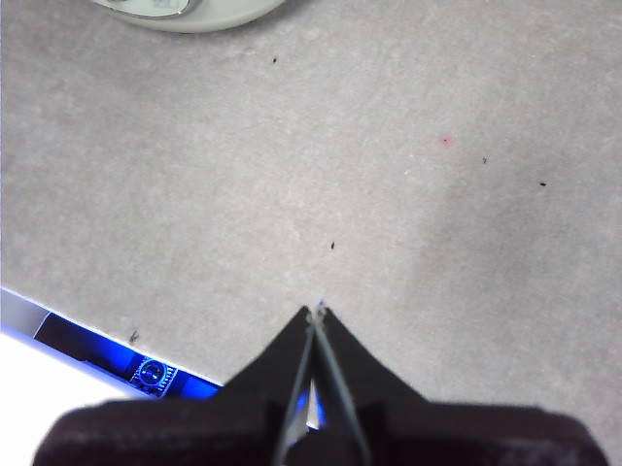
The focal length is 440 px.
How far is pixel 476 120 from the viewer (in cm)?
37.8

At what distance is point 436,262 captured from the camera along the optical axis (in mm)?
353

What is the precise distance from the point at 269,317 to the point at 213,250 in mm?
68

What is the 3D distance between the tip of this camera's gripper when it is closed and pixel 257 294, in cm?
21.1

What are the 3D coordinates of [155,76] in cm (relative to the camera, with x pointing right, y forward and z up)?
(-13.4, 36.2, 12.8)

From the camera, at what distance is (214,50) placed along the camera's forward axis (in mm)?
371

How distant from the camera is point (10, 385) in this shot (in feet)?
1.02

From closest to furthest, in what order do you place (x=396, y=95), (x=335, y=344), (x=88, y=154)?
1. (x=335, y=344)
2. (x=88, y=154)
3. (x=396, y=95)

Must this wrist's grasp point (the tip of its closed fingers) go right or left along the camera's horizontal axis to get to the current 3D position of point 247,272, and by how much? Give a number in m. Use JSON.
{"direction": "left", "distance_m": 0.056}

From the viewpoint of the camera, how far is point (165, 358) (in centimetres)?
32.3

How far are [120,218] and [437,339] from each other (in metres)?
0.26

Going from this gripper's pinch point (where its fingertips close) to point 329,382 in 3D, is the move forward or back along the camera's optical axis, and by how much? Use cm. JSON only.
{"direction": "back", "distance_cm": 3.8}

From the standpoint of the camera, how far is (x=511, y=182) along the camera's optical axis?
37.0 centimetres

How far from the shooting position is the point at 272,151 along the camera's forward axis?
0.36 m

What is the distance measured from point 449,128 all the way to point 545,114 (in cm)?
8.8

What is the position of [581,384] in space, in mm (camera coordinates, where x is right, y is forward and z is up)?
(206, 345, -121)

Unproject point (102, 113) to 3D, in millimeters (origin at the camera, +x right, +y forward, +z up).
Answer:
(-173, 353, 95)

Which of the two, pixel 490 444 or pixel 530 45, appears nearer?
pixel 490 444

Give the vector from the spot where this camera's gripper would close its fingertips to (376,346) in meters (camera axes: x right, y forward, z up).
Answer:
(0.045, 0.205, -0.063)

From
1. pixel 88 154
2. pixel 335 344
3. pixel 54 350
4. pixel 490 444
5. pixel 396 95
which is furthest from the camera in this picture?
pixel 396 95

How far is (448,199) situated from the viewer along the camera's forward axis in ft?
1.19

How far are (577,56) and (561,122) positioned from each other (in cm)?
6.9

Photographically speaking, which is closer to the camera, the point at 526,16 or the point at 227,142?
the point at 227,142

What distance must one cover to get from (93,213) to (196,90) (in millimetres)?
128

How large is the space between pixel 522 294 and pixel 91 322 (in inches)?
13.07

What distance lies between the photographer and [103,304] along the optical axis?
1.073 feet

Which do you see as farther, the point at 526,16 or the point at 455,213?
the point at 526,16
